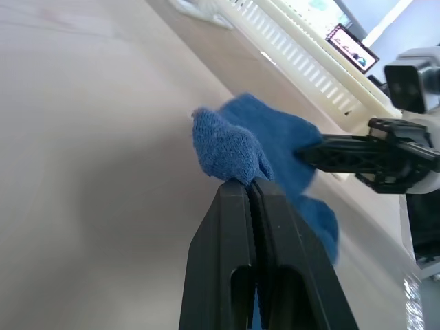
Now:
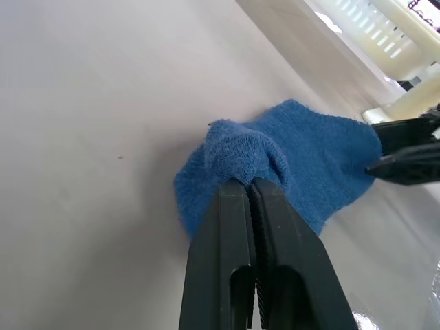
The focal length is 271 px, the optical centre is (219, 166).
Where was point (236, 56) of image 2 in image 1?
hidden
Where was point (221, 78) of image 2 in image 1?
hidden
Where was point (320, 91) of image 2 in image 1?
hidden
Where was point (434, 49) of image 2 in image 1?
[379, 111]
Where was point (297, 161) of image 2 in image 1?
hidden
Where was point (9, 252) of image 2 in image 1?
out of view
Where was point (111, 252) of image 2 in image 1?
out of view
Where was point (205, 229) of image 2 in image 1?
on the gripper
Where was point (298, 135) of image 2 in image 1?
hidden
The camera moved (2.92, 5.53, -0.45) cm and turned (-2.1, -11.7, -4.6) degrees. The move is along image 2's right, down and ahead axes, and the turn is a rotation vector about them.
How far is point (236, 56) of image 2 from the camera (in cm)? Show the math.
Same point in image 1: hidden, so can't triangulate
Depth by eye ≈ 24.6 cm
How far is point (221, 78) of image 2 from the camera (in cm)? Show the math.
Same point in image 1: hidden, so can't triangulate
Depth by eye ≈ 21.1 cm
